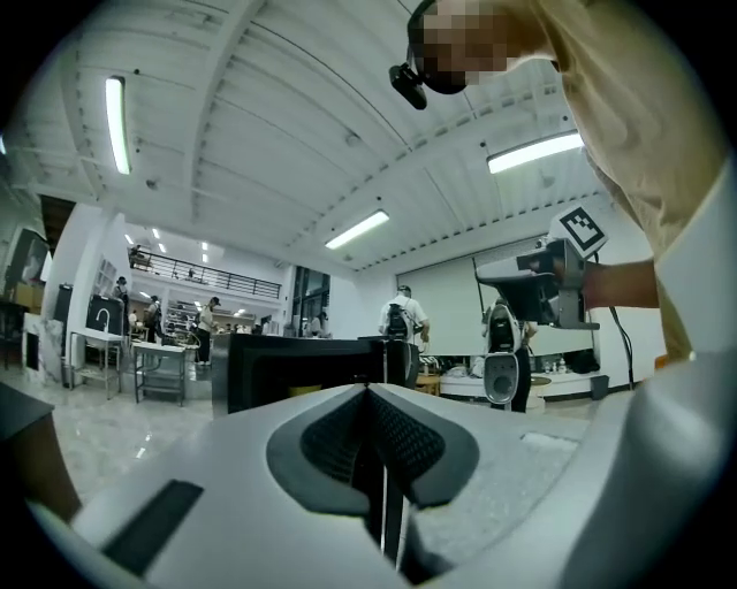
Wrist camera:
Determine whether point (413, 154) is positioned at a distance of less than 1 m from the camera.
No
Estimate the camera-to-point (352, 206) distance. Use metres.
Point (352, 206) sits about 2.25 m away.
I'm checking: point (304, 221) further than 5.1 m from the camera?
No
